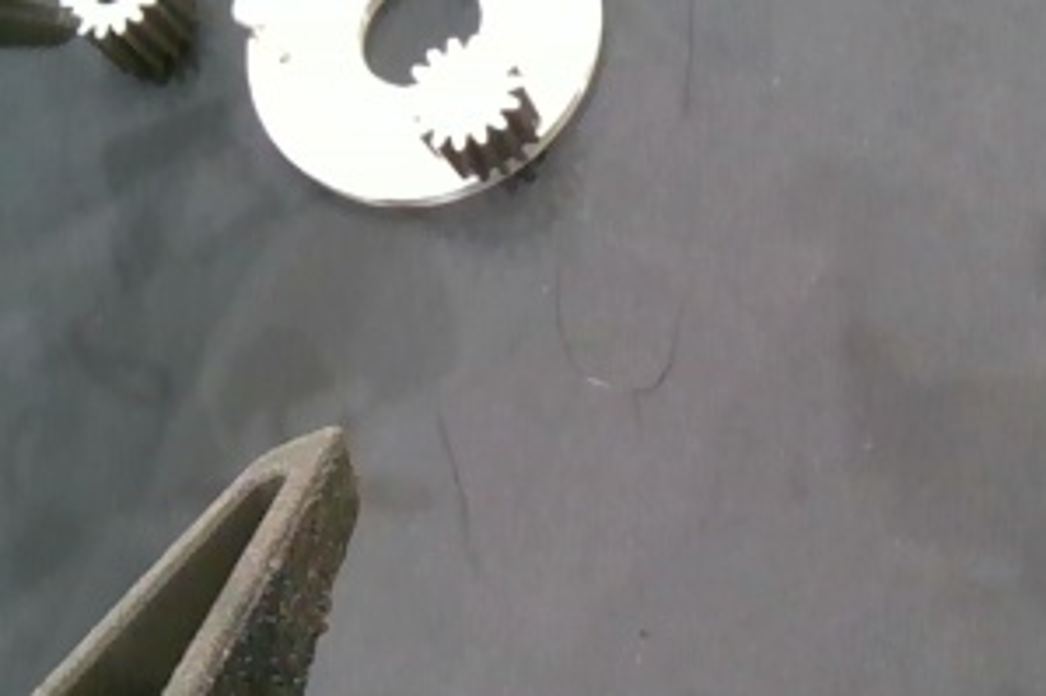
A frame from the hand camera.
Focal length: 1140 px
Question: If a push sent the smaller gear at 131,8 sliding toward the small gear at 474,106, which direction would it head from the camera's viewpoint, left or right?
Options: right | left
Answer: right

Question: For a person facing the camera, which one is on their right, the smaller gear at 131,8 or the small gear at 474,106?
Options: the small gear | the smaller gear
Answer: the smaller gear

